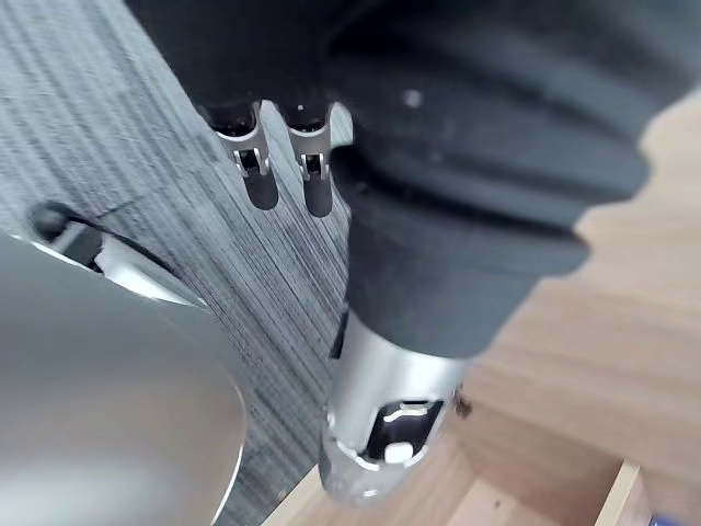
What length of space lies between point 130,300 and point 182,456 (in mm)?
70

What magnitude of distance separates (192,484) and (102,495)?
1.33 inches

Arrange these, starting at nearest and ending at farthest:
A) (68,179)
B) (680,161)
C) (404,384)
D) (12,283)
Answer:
(404,384)
(12,283)
(680,161)
(68,179)

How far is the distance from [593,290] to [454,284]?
393mm

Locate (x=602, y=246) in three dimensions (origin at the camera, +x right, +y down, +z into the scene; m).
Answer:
(0.246, -0.027, 0.341)

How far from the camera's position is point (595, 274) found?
358 millimetres

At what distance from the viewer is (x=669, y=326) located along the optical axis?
1.058 ft

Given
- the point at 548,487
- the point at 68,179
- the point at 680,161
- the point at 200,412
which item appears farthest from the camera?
the point at 548,487

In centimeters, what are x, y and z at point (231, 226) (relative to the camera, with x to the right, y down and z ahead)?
(-23.1, -8.2, 59.3)

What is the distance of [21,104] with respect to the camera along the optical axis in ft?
1.450

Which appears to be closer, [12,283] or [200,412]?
[12,283]

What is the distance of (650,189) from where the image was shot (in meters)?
0.292

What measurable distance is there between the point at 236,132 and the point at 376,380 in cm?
10.5

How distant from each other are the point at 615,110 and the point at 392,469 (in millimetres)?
102

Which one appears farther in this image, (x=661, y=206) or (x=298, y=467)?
(x=298, y=467)

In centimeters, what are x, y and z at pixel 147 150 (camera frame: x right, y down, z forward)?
(-33.6, -19.0, 52.3)

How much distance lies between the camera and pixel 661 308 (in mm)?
322

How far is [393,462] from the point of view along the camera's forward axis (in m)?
0.098

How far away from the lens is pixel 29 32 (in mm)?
443

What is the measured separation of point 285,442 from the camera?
649 millimetres

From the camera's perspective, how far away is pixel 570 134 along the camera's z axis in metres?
0.042

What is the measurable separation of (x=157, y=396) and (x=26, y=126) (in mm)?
541

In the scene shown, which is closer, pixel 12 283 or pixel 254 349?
pixel 12 283
